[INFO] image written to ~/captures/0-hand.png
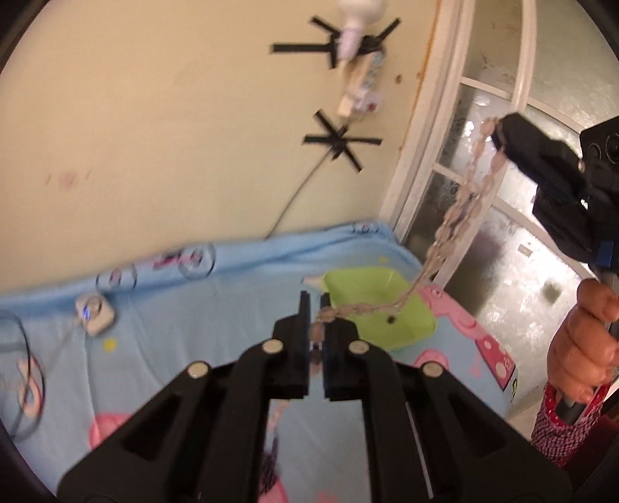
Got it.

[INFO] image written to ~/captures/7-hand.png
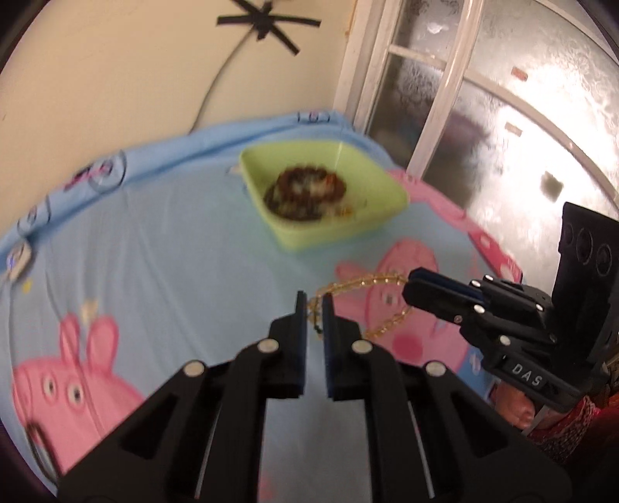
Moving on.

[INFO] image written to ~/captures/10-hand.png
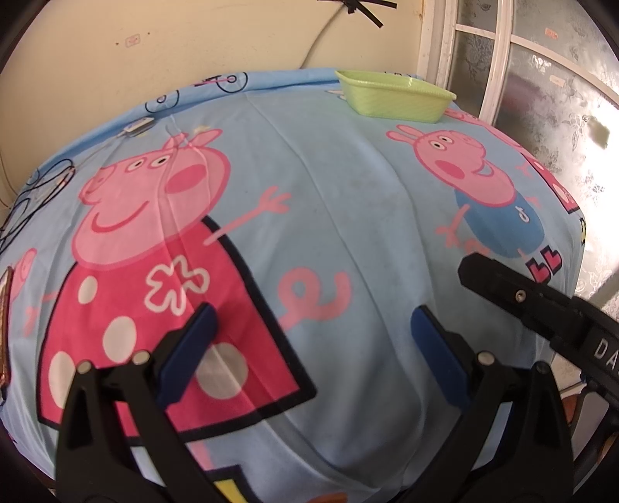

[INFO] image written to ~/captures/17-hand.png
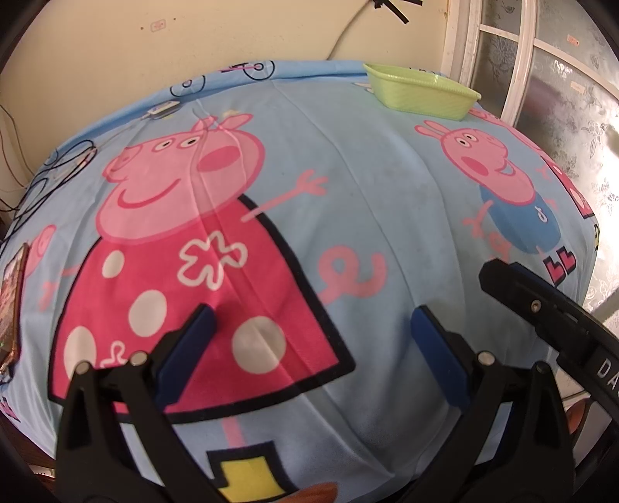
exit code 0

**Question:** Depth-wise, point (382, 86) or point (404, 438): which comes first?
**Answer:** point (404, 438)

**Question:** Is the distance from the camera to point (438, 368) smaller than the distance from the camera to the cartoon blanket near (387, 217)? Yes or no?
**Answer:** yes

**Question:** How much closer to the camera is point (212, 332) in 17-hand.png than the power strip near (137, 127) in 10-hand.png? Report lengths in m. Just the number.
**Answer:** 0.209

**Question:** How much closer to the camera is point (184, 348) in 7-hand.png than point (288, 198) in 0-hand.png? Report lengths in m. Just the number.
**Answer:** 0.303

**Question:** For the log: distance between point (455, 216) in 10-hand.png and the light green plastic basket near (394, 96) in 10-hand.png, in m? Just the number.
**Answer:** 0.194

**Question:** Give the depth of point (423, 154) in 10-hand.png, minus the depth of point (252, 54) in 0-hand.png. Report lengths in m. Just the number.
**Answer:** -0.039

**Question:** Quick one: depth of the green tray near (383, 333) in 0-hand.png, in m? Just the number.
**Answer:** 0.367

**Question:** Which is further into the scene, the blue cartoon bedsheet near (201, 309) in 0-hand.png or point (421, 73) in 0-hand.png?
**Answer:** point (421, 73) in 0-hand.png

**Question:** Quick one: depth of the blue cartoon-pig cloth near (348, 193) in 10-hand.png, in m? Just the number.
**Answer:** 0.167

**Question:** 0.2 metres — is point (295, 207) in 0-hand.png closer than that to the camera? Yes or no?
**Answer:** no

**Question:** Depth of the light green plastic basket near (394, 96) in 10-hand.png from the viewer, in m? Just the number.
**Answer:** 0.251

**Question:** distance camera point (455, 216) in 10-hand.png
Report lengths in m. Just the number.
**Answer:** 0.157

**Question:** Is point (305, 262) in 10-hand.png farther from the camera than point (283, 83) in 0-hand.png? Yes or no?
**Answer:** no

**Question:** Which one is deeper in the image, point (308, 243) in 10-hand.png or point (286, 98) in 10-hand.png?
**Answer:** point (286, 98) in 10-hand.png

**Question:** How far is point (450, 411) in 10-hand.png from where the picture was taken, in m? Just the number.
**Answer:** 0.080

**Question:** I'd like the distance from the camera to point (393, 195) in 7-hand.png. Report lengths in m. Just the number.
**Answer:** 0.266

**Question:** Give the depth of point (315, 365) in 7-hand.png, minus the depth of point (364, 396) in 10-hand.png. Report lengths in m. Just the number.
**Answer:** 0.081

